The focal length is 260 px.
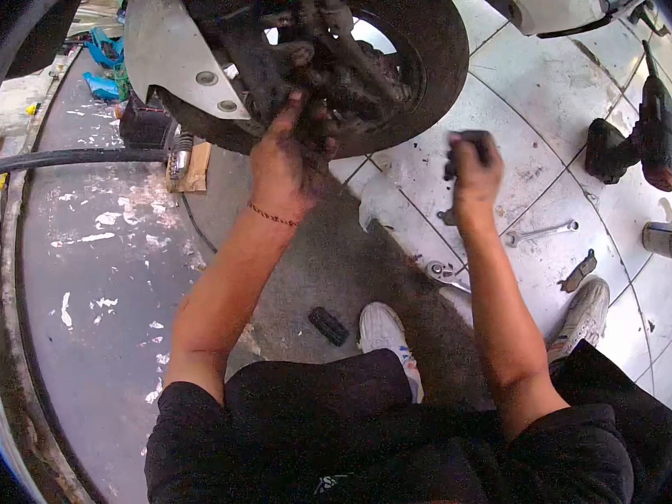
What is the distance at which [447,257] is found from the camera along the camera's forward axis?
1.561 feet

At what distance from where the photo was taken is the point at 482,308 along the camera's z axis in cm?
29.3

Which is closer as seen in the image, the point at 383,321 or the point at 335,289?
the point at 383,321

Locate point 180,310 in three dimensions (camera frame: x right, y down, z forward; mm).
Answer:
(-186, 70, 266)

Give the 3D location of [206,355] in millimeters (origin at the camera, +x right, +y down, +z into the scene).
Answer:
(-139, 111, 238)

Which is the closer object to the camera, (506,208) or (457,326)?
(506,208)

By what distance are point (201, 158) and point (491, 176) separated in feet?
2.895

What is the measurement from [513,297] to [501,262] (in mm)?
48

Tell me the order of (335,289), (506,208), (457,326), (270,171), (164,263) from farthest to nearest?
(164,263) > (335,289) > (457,326) > (506,208) > (270,171)

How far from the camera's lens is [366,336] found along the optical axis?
548mm

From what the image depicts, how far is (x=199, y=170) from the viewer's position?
0.793 meters

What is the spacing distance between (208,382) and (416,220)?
1.477 ft

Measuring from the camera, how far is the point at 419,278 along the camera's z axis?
51.0 centimetres

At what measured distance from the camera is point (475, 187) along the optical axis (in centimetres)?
24.6

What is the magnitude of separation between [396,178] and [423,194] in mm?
65

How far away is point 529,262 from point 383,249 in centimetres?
30.8

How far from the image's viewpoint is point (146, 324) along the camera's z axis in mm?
563

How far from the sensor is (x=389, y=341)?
1.678ft

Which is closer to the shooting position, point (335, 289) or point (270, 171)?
point (270, 171)

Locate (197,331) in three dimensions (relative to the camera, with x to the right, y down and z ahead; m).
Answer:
(-0.155, 0.089, 0.251)

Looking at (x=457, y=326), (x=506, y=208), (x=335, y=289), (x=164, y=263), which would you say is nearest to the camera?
(x=506, y=208)

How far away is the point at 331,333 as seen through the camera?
2.067 ft

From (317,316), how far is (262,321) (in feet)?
0.724
